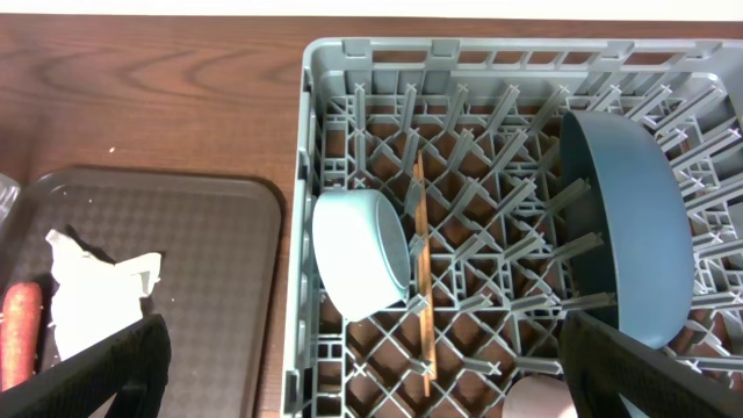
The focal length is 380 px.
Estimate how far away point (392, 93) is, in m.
0.47
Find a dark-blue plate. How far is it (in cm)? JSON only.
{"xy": [622, 232], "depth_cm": 22.1}
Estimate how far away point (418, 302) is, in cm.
32.6
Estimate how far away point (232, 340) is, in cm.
38.4
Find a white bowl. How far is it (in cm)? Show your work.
Location: (361, 251)
Opposite edges: (346, 190), (376, 311)
Size in pixels = √((376 - 346)² + (311 - 190)²) = 125 px
True size ≈ 10.2 cm
Distance from the camera = focal length × true size / size in pixels = 380 × 10.2 / 125 = 31.0 cm
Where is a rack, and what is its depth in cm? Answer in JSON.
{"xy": [309, 138], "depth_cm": 36.9}
